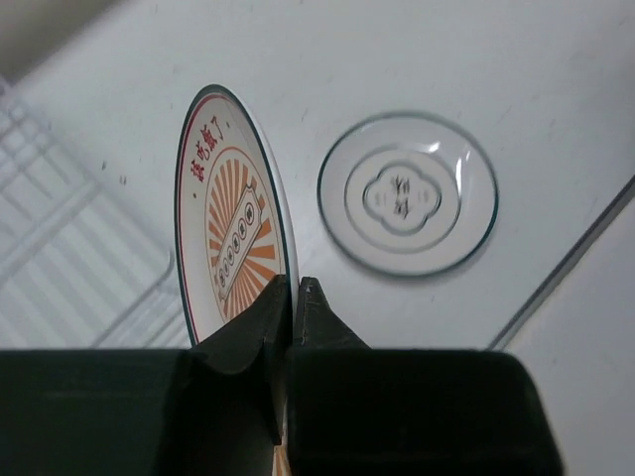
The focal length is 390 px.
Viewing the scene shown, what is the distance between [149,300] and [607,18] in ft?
2.220

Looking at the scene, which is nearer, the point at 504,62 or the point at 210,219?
the point at 210,219

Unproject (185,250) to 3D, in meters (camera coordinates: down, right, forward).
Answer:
(0.005, -0.076, 0.237)

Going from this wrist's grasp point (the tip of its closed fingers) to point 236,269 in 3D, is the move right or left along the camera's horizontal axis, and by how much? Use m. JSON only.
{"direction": "left", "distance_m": 0.031}

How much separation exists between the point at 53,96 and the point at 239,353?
62.2 cm

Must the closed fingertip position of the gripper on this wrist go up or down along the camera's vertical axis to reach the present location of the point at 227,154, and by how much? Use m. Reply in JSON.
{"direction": "up", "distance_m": 0.059}

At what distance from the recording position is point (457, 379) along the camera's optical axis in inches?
1.28

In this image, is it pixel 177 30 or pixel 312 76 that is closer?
pixel 312 76

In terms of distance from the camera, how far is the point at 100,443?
0.097 ft

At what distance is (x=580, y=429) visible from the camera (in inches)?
14.59

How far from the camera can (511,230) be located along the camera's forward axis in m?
0.435

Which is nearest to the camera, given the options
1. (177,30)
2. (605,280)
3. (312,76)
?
(605,280)

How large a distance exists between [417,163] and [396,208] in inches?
2.52

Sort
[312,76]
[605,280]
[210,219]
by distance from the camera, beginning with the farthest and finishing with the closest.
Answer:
[312,76], [605,280], [210,219]

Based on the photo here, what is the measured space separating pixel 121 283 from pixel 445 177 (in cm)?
40.1

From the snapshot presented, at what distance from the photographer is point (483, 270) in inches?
16.72

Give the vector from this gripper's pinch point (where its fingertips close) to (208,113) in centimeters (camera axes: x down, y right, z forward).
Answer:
(-8.0, -4.4, 4.1)

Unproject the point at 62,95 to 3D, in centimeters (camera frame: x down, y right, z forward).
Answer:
(-20.5, -34.8, 54.0)

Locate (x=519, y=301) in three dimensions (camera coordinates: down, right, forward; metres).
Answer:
(0.064, 0.223, 0.412)

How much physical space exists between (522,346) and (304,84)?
1.324 feet

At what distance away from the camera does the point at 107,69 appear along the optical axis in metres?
0.546

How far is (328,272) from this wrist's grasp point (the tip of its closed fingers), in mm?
290

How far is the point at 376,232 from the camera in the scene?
0.445 m

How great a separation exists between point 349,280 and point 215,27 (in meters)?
0.409

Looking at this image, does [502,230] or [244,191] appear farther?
[502,230]

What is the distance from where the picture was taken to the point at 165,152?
499 mm

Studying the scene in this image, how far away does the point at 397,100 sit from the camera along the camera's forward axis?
19.40 inches
